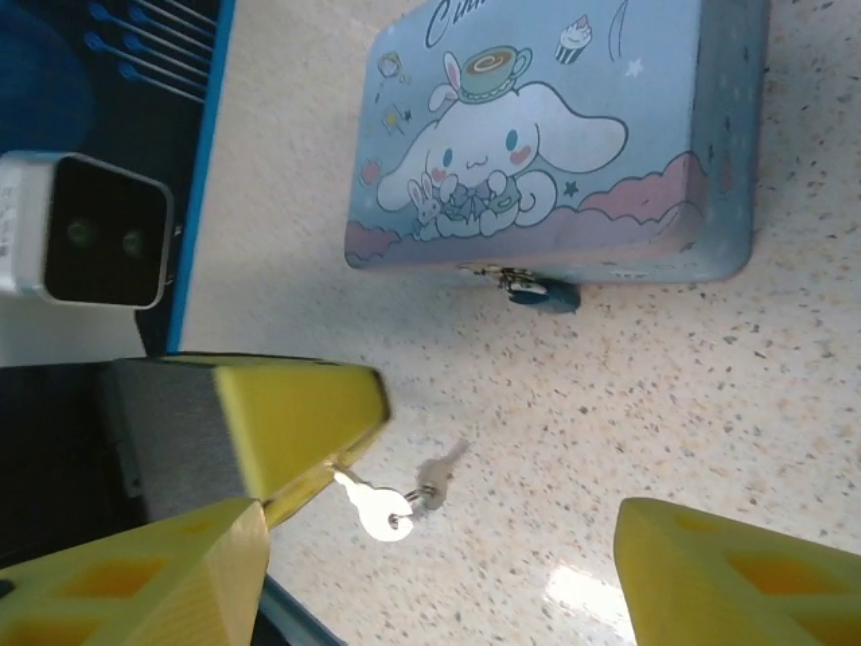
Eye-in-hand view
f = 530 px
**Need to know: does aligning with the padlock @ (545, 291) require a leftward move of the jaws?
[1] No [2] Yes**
1

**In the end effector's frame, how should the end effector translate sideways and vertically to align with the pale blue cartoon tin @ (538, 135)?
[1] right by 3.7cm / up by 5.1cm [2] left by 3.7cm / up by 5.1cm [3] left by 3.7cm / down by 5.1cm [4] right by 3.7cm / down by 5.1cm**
1

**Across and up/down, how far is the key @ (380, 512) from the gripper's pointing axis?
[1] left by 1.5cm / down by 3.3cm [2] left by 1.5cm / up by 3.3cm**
1

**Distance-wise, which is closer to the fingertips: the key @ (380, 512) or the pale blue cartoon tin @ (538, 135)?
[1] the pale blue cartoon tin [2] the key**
2

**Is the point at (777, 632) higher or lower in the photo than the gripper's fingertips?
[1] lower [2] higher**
1

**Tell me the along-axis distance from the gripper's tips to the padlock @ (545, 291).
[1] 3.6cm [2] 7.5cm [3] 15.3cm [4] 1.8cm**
3

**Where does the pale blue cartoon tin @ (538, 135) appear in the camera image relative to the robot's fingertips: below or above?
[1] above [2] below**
1

